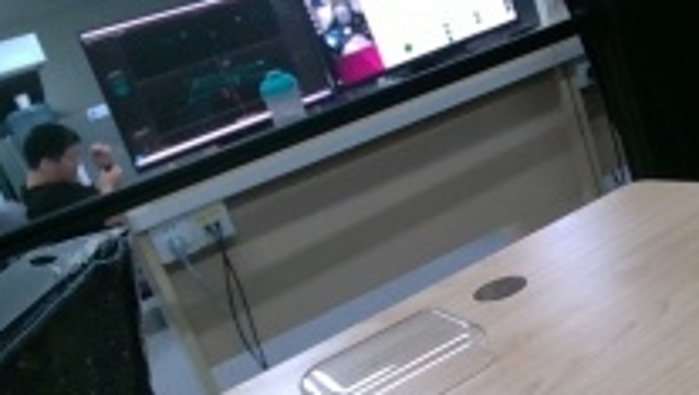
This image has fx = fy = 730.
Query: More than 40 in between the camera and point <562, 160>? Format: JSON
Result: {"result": true}
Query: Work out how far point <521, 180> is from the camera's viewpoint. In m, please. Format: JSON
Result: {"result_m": 1.703}
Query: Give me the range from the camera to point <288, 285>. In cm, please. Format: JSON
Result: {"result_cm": 157.4}
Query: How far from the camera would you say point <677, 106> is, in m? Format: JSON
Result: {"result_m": 1.171}
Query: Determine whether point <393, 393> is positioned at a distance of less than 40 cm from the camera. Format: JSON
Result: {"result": false}
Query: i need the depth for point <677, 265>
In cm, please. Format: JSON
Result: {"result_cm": 54.2}
